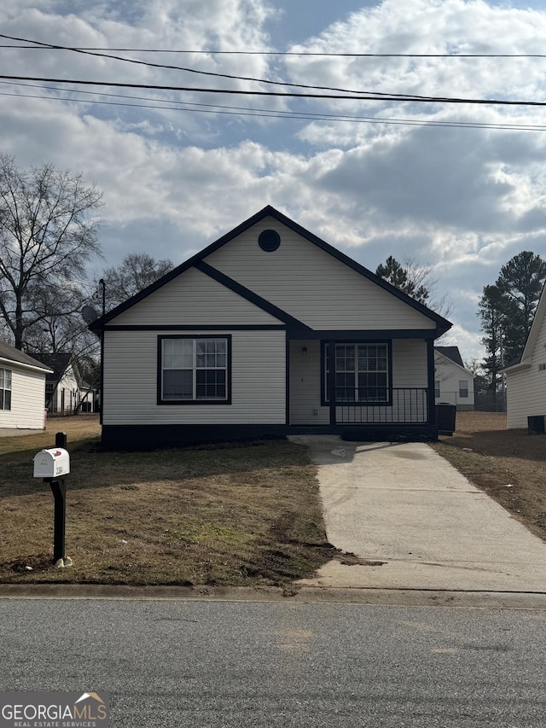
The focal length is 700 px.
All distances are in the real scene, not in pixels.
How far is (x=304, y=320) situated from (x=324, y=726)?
17.1 m

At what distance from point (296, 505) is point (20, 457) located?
915cm

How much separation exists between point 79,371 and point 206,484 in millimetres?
57793

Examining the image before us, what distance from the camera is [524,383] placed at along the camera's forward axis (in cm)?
2886

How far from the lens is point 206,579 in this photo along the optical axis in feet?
23.8

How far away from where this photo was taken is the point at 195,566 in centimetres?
767

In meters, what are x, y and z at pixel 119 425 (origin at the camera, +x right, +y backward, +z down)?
(-4.32, -19.59, 1.72)

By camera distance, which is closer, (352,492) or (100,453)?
(352,492)

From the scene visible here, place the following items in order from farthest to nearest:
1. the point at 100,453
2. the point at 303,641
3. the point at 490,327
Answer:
the point at 490,327, the point at 100,453, the point at 303,641

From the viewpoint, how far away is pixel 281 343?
19.6 meters

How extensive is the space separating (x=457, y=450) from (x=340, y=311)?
211 inches

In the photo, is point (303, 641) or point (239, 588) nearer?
point (303, 641)

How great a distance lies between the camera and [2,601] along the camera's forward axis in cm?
656

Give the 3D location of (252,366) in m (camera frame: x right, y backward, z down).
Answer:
(-0.59, -19.56, 0.07)

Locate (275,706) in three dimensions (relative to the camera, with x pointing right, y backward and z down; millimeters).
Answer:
(18, -4168, 2041)

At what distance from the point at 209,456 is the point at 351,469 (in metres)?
3.63

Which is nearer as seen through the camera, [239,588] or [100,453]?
[239,588]

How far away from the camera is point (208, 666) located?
4.83 m

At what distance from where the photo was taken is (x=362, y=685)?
14.8 feet

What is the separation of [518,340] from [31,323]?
4298 cm

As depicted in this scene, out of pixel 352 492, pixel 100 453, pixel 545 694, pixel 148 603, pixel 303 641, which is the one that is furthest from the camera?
pixel 100 453

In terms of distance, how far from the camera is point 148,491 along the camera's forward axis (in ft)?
39.8

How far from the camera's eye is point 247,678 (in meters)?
4.59
